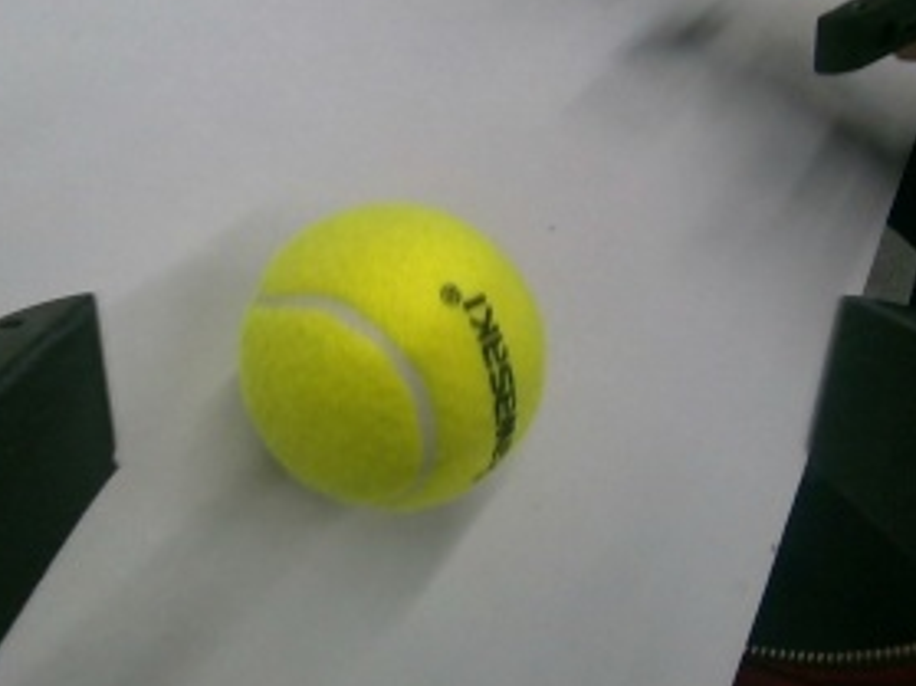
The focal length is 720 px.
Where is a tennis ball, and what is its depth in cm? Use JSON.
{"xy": [392, 343], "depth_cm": 12.8}
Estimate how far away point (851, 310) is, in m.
0.087
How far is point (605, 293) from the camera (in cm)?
23.9
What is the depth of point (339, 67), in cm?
24.7
